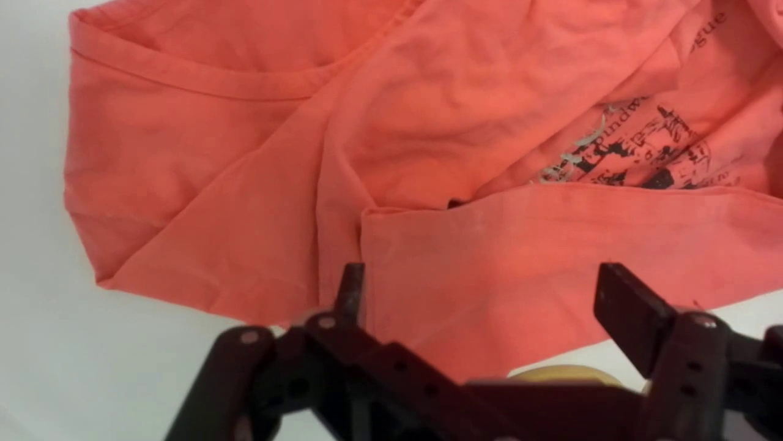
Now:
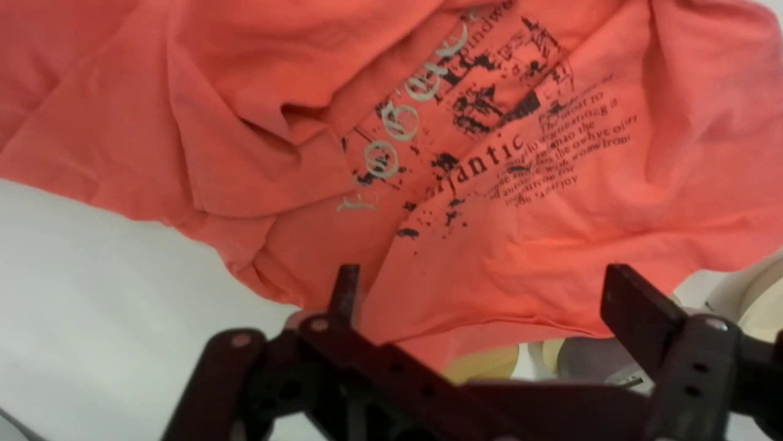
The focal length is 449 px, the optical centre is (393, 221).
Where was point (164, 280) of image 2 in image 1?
hidden
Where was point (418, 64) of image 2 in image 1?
[556, 154]
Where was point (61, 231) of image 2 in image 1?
[170, 341]
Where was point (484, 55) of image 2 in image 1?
[618, 142]
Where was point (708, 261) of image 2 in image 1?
out of view
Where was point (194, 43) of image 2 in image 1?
[347, 148]
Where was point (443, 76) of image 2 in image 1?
[576, 164]
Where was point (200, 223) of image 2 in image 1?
hidden
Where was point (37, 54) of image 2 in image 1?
[181, 165]
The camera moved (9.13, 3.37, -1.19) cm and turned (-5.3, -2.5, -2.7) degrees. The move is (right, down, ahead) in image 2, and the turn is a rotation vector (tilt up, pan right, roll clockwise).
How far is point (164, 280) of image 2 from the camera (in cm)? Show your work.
Match in image 1: hidden, so can't triangulate
Estimated depth ~ 31.8 cm
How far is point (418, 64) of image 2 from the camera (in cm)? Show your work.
Match in image 1: (556, 154)
Lens distortion: small
Without the rotation = (556, 154) rotated by (5.3, 2.5, 2.7) degrees = (586, 118)
Parallax in x = 586 - 418 = 168 px
Pixels from centre = 586 - 393 = 193 px
Depth = (focal length * move right - pixels from centre * move ahead) / parallax = (449 * 9.13 - 193 * (-1.19)) / 168 = (4099.37 - (-229.67)) / 168 = 4329.04 / 168 = 25.8 cm
